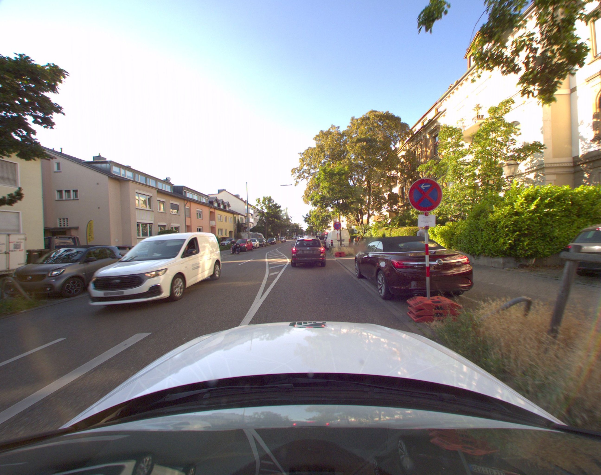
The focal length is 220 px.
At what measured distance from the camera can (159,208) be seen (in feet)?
98.2

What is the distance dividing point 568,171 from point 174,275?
19009mm

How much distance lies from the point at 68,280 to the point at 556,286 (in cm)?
1083

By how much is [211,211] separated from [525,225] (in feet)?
150

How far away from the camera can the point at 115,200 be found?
22.1 metres

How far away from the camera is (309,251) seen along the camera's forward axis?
1039 centimetres

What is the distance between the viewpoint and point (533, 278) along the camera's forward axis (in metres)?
6.39

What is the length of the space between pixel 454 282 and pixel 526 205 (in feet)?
19.3

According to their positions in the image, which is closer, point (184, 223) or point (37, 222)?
point (37, 222)

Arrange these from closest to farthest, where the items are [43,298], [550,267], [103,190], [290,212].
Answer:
[43,298] → [550,267] → [103,190] → [290,212]

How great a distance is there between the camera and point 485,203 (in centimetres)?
872

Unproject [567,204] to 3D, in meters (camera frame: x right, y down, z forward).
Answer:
(8.60, -1.01, 7.35)

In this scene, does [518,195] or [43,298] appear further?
[518,195]

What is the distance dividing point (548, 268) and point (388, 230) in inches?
425

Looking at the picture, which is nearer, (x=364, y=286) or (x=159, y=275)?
(x=159, y=275)

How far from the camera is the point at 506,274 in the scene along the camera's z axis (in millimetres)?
7072

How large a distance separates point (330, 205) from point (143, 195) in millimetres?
20741

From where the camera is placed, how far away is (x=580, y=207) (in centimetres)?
738

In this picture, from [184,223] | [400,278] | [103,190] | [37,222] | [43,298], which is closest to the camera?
[400,278]

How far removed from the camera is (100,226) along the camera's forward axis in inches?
838

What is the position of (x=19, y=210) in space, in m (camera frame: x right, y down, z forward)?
(-18.63, -1.62, 14.68)

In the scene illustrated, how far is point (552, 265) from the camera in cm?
780

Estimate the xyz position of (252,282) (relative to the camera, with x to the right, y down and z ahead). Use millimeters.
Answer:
(-1755, 1537, 7553)
